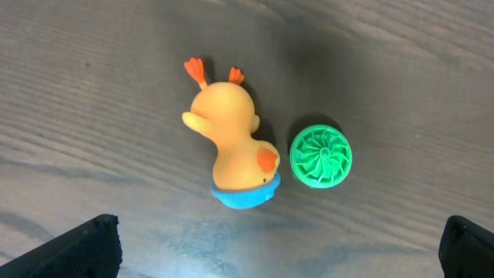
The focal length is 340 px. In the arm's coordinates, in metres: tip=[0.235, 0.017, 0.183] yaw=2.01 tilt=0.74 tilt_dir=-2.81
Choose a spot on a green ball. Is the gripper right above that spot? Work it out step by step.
Green ball: at (320, 150)
Where the gripper would land: (251, 219)
Gap right in the image ≈ 0.054 m
Gap up in the image ≈ 0.053 m
Image right, in the arm's axes = (cos(yaw), sin(yaw)) = (cos(2.01), sin(2.01)) = (-0.425, 0.905)
Image up, in the arm's axes = (-sin(yaw), cos(yaw)) = (-0.905, -0.425)
Move = gap right · image right + gap up · image up = 0.054 · (-0.425, 0.905) + 0.053 · (-0.905, -0.425) = (-0.071, 0.026) m
New position = tip + move = (0.235, 0.017) + (-0.071, 0.026) = (0.164, 0.043) m
Length of the move = √((-0.071)² + 0.026²) = 0.076 m
Lined up (within 0.02 m)? 0.076 ≥ 0.02, so no
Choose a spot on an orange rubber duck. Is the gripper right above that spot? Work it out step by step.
Orange rubber duck: at (222, 117)
Where the gripper would land: (251, 219)
Gap right in the image ≈ -0.026 m
Gap up in the image ≈ 0.075 m
Image right, in the arm's axes = (cos(yaw), sin(yaw)) = (cos(2.01), sin(2.01)) = (-0.425, 0.905)
Image up, in the arm's axes = (-sin(yaw), cos(yaw)) = (-0.905, -0.425)
Move = gap right · image right + gap up · image up = -0.026 · (-0.425, 0.905) + 0.075 · (-0.905, -0.425) = (-0.057, -0.055) m
New position = tip + move = (0.235, 0.017) + (-0.057, -0.055) = (0.178, -0.038) m
Length of the move = √((-0.057)² + (-0.055)²) = 0.079 m
Lined up (within 0.02 m)? 0.079 ≥ 0.02, so no
